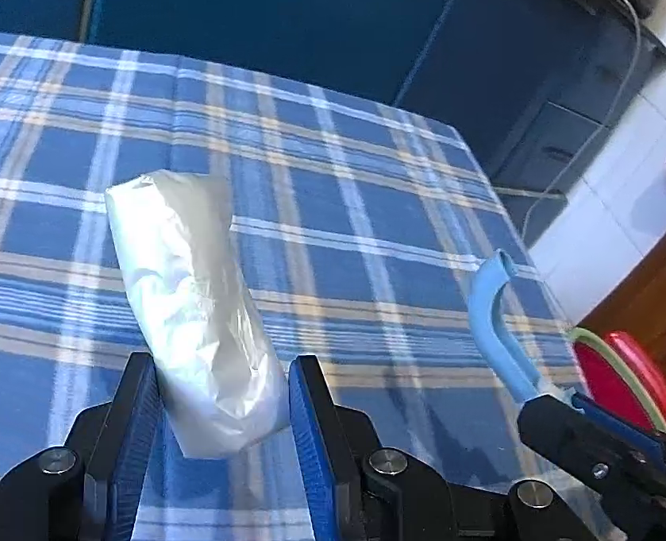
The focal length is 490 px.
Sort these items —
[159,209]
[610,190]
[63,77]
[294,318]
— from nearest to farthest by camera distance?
[159,209], [294,318], [63,77], [610,190]

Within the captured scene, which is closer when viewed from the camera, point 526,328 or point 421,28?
point 526,328

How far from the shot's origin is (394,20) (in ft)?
1.98

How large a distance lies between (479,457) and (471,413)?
0.081ft

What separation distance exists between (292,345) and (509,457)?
0.427ft

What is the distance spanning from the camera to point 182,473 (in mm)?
161

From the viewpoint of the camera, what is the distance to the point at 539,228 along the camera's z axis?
132.4 centimetres

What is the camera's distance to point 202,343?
11.1 cm

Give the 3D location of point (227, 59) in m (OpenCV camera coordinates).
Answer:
(-0.122, -0.257, 0.550)

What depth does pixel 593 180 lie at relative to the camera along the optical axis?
1.20 meters

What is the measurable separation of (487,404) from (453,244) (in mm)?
119

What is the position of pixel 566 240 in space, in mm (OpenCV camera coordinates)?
(680, -75, 1301)

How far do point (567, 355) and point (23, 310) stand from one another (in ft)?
1.05

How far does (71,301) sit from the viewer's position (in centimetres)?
18.2

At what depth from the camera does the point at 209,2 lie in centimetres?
47.7

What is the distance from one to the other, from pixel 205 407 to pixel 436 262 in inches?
8.71

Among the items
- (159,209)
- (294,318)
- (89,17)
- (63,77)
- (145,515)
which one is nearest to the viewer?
(159,209)

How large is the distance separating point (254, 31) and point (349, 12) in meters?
0.13

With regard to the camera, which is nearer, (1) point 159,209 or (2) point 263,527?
(1) point 159,209

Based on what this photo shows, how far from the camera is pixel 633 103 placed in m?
1.06

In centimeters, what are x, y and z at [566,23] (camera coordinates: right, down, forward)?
(44.6, -42.3, 73.5)

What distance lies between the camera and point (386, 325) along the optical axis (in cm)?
25.4

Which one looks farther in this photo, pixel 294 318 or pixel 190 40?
pixel 190 40
